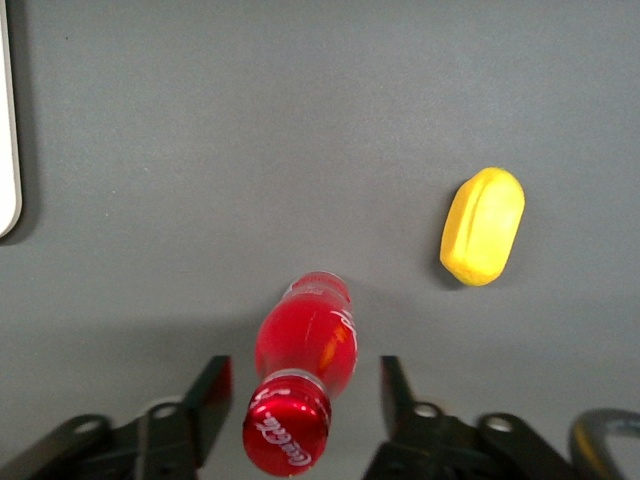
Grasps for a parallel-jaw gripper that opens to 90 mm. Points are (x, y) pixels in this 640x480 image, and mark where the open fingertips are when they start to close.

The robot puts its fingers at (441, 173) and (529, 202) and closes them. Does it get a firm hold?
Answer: Yes

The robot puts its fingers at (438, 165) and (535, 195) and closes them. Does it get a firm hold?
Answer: Yes

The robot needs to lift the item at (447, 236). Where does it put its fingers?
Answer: [[420, 214], [523, 243]]

